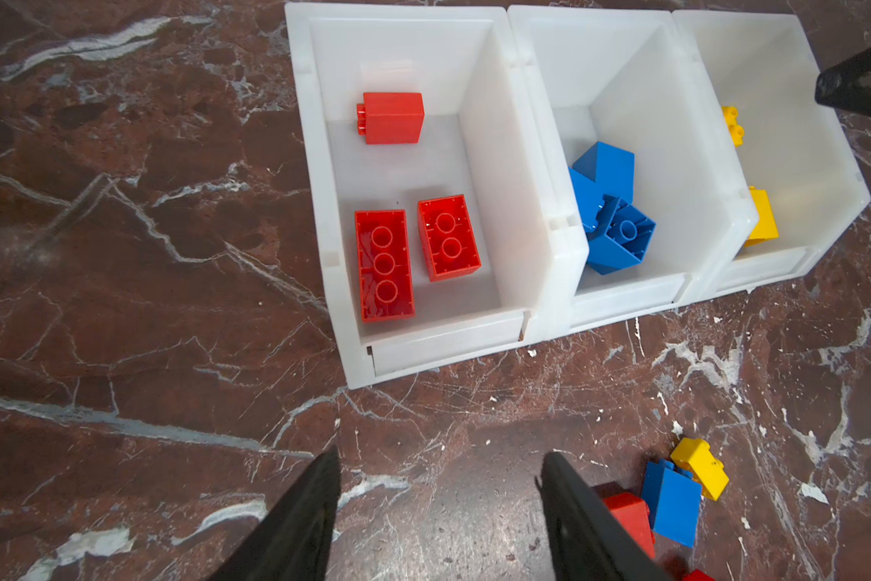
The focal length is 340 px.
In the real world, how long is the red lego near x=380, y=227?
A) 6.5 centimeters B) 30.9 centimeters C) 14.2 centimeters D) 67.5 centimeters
A
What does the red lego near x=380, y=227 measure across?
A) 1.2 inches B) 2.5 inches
A
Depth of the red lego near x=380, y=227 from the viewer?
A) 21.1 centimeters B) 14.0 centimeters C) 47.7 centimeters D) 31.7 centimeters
A
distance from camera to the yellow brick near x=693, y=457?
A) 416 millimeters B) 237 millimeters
B
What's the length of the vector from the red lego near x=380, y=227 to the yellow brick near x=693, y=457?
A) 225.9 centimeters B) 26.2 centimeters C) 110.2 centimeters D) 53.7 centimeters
B
